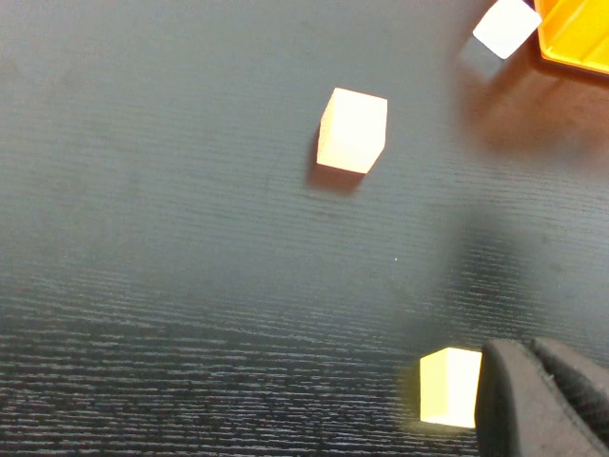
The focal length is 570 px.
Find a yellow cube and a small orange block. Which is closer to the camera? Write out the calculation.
Yellow cube: pixel (451, 370), depth ≈ 32.7 cm
Small orange block: pixel (354, 119), depth ≈ 37.9 cm
Compare the depths: 32.7 < 37.9
Answer: yellow cube
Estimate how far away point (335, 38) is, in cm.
46.1
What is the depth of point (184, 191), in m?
0.37
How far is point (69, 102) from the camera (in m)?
0.38
